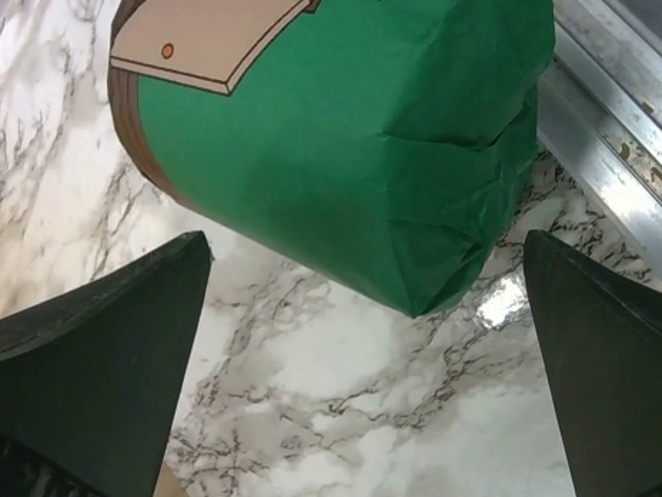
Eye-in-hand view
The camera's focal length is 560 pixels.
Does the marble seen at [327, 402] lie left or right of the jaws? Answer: left
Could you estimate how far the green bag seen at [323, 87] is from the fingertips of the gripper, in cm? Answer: ~4.3 cm
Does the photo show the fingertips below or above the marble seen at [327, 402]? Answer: above
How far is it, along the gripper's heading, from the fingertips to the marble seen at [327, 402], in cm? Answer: ~0.9 cm
